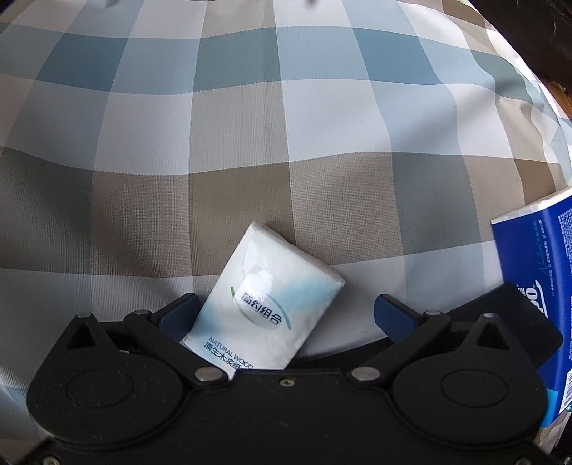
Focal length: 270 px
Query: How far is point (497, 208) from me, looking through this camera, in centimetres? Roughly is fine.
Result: 15 centimetres
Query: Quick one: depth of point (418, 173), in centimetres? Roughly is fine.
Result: 15 centimetres
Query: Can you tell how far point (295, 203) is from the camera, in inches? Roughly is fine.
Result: 6 inches
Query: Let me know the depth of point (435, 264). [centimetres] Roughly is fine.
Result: 14 centimetres
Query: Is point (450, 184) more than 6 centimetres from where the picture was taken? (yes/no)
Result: Yes
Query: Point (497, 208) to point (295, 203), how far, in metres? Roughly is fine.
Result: 0.15 metres
